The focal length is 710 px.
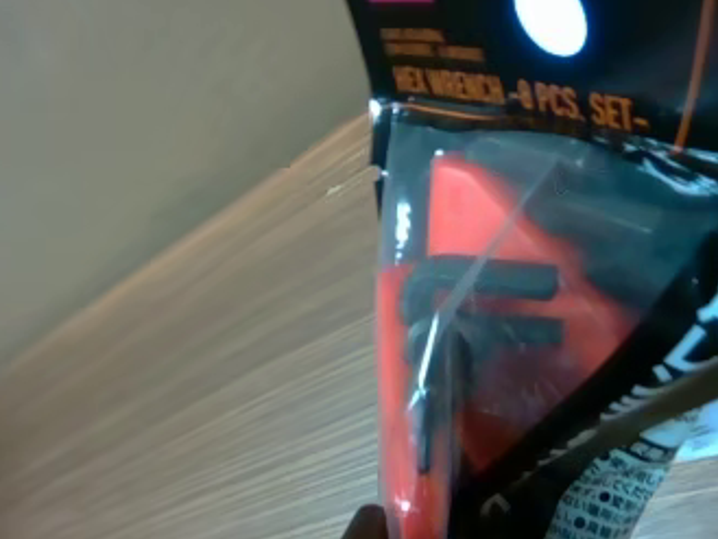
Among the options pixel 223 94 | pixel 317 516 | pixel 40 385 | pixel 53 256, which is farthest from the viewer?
pixel 40 385

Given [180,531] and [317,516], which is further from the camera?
[180,531]

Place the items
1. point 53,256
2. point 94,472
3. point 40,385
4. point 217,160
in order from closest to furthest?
point 217,160
point 94,472
point 53,256
point 40,385

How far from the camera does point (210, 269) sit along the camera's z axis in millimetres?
383

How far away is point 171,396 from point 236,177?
11.9 centimetres

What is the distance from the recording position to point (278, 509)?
0.29m

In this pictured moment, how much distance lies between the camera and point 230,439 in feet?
1.07

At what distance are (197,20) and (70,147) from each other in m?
0.11

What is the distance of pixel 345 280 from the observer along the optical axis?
0.979ft

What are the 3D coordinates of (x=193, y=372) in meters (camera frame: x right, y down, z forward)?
(-0.083, 0.052, 0.367)

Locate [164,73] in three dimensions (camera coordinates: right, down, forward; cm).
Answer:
(-8.3, -8.5, 31.6)

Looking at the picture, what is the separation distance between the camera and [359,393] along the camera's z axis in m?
0.27

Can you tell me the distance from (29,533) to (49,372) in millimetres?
108

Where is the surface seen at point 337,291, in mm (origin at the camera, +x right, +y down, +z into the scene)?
(-8, 9, 300)

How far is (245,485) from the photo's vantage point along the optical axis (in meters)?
0.31

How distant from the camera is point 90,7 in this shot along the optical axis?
0.28 metres

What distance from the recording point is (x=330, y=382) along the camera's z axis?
287mm

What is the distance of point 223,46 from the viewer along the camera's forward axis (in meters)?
0.30

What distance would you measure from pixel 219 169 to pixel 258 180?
0.070 feet

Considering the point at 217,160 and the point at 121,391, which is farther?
the point at 121,391

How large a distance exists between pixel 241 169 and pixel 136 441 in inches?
6.14

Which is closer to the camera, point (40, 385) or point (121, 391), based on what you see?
point (121, 391)

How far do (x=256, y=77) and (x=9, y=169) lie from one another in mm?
144
